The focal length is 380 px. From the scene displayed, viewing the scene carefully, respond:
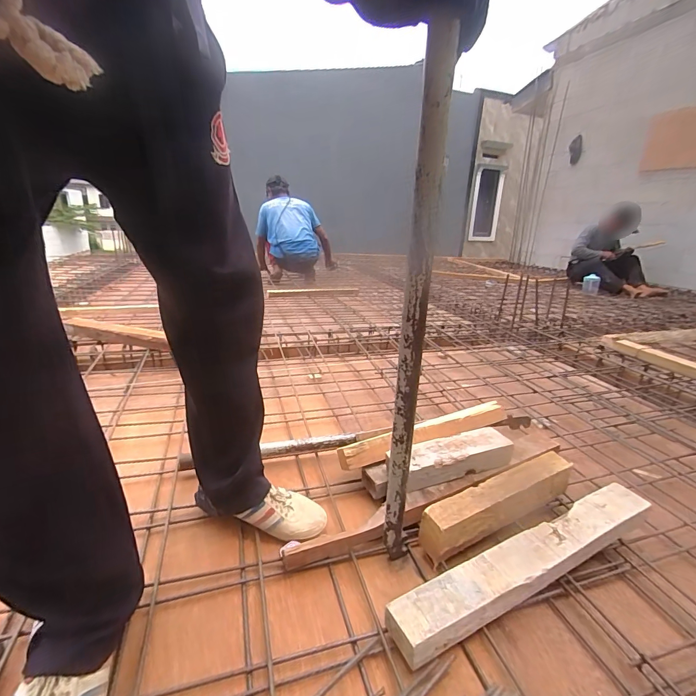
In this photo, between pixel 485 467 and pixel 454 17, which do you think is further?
pixel 485 467

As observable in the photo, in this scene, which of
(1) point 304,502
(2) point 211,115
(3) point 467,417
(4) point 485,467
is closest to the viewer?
(2) point 211,115

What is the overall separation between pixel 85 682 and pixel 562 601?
653mm

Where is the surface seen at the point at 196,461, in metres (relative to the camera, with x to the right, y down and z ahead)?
(-0.259, 0.195, 0.643)

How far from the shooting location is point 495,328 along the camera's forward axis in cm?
214.5

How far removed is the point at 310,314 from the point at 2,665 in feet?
6.292

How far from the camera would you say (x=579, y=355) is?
1895mm

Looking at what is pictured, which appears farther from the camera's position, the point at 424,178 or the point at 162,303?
the point at 162,303

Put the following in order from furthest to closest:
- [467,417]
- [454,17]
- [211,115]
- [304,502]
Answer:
[467,417], [304,502], [211,115], [454,17]

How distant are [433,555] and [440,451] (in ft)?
0.617

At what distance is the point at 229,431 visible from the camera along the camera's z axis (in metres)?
0.612

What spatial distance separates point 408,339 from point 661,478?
0.910 metres

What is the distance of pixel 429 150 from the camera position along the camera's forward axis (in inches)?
15.19

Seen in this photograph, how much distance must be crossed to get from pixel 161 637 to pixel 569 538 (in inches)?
24.74

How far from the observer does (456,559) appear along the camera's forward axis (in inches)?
25.91

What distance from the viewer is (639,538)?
752mm

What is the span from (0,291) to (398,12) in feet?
1.461

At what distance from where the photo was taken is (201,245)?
0.512m

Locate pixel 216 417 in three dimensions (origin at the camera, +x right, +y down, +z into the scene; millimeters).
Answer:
(-211, 112, 604)

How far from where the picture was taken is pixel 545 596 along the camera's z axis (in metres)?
0.589

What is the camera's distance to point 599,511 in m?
0.674

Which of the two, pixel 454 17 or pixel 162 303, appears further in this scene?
pixel 162 303

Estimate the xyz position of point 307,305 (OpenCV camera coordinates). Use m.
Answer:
(-0.261, -0.272, 2.426)
